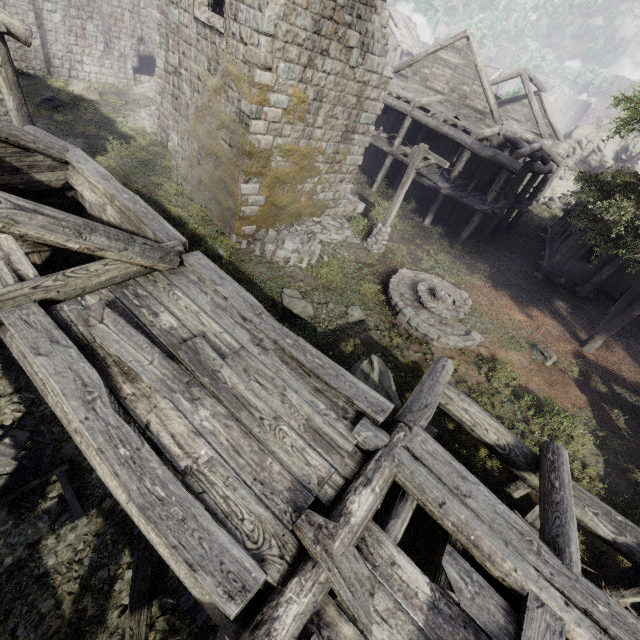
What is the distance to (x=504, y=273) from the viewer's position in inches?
687

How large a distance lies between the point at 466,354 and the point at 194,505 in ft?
34.7

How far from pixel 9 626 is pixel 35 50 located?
96.5 feet

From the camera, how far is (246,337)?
15.8 feet

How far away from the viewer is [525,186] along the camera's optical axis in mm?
19312

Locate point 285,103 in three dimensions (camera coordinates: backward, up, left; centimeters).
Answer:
(-1034, 700, 112)

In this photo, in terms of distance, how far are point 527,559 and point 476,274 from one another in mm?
14455

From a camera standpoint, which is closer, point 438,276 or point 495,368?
point 495,368

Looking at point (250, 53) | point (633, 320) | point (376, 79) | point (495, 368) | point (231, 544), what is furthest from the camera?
point (633, 320)

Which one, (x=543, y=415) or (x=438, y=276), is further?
(x=438, y=276)

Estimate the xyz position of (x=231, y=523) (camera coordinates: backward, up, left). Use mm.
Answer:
(-3088, -1964, 854)

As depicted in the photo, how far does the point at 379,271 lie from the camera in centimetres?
1413

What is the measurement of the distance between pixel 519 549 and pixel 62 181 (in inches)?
423

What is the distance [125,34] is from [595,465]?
3502cm

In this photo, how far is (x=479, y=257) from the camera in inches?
707

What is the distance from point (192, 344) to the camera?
14.1ft

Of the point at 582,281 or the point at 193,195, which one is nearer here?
the point at 193,195

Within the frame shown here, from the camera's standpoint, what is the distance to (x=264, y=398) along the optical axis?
4137mm

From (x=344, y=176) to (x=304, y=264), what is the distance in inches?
191

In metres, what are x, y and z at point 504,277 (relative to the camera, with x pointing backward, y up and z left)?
(-17.06, 2.27, -9.84)

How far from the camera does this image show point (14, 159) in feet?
21.5

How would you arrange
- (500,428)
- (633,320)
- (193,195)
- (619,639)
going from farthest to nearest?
(633,320) → (193,195) → (500,428) → (619,639)

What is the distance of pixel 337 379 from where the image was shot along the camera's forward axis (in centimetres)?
457
